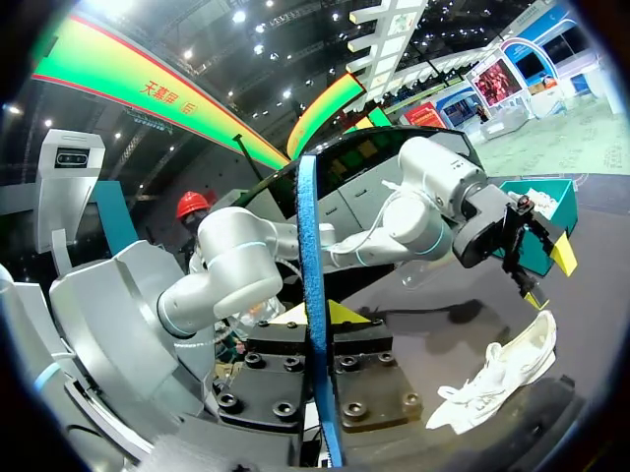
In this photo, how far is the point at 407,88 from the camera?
6.296m

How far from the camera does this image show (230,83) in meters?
4.639

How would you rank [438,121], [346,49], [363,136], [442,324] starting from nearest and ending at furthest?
[442,324] → [363,136] → [346,49] → [438,121]

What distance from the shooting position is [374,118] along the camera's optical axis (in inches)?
237.89

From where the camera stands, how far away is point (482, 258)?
20.8cm

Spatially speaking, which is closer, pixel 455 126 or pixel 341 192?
pixel 341 192

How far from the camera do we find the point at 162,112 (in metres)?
3.802

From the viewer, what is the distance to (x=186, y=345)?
358 mm

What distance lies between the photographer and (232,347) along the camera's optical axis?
206.2cm

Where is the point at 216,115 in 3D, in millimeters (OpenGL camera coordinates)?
(-3094, 3320, -5045)

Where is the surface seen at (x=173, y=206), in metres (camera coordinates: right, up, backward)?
(-5.391, 0.758, -6.333)

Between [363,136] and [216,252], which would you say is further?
[363,136]

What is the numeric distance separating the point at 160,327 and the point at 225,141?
23.379ft

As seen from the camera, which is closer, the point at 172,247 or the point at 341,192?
the point at 341,192

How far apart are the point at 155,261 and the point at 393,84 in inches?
331.84

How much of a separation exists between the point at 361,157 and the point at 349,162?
169mm

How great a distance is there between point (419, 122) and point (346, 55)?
3.524 metres

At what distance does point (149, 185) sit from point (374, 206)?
25.185 ft

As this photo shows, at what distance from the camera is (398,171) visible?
97.27 inches

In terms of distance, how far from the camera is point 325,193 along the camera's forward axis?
2.660 meters

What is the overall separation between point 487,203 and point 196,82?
21.153 ft

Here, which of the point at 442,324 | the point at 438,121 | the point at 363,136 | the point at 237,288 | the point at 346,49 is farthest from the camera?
the point at 438,121

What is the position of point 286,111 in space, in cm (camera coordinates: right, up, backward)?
(-115.0, 404.4, -649.4)
